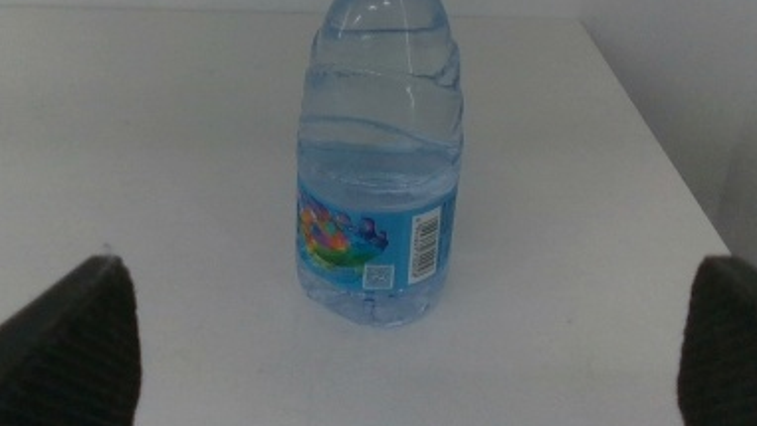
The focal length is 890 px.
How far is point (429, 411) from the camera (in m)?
0.332
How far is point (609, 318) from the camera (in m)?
0.382
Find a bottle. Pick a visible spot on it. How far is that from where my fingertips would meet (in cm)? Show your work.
Where the fingertips would meet: at (407, 331), depth ~ 11.9 cm
Bottle: at (379, 121), depth ~ 32.6 cm
Ahead = object depth - fingertip depth = 32.6 - 11.9 = 20.7 cm
Right of the fingertips ~ 0.3 cm
Down from the fingertips ~ -2.0 cm
Distance = sqrt(ahead**2 + right**2 + down**2) = sqrt(20.7**2 + 0.3**2 + (-2.0)**2) = 20.8 cm
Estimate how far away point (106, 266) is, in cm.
11.3
